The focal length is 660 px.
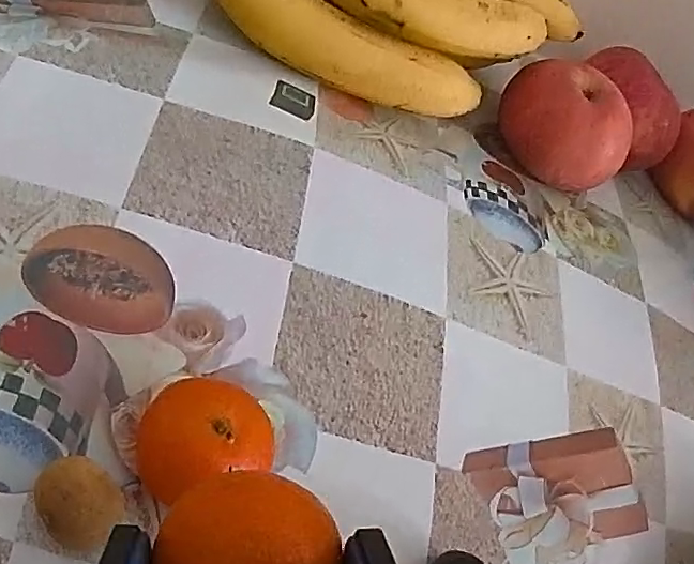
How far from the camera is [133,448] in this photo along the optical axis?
0.187 metres

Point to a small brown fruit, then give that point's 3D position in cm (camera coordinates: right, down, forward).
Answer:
(74,503), at (-7.0, 5.7, 15.2)

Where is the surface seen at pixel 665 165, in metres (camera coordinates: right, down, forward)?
(0.217, -0.084, 0.406)

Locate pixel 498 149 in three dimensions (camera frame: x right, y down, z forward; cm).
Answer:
(8.5, -7.4, 35.4)

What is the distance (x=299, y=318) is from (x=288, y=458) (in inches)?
2.06

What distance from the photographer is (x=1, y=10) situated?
25.6 centimetres

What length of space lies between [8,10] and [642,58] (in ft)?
1.191

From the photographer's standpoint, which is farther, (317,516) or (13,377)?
(13,377)

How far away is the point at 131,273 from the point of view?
8.51 inches

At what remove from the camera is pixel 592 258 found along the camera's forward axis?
0.335m

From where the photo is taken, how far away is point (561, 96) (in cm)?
31.6

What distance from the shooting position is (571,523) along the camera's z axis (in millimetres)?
243

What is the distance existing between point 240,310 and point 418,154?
0.133 metres

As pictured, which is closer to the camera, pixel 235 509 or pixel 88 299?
pixel 235 509

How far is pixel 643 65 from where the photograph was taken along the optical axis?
37.3 centimetres

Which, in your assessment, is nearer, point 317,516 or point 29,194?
point 317,516

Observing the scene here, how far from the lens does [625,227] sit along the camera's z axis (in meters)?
0.371

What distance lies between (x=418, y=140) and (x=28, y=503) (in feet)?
0.795
